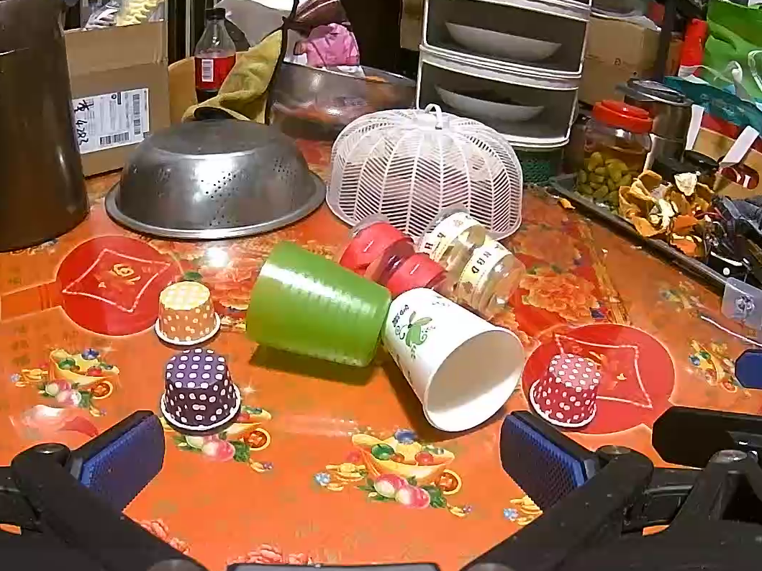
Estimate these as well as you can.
> In the picture, is moving to the steel colander from the centre a move towards or away from the right edge?
Away from
> To look directly at the steel colander, should a person facing the camera head-on turn left or right?
Right
> Which side of the white paper cup at pixel 450,359, left or right in the camera view, faces away from the green cup at pixel 314,303?
Right
> Should the photographer's focus distance for the white paper cup at pixel 450,359 be set nearer or farther compared with that for the steel colander?
Nearer
> In a horizontally flipped copy of this photo, is the white paper cup at pixel 450,359 to the right or left of the green cup at pixel 314,303?
Left
> If the camera's view of one object were obstructed by the other after lining them up, which would be getting obstructed, the green cup at pixel 314,303 or the steel colander?
The steel colander
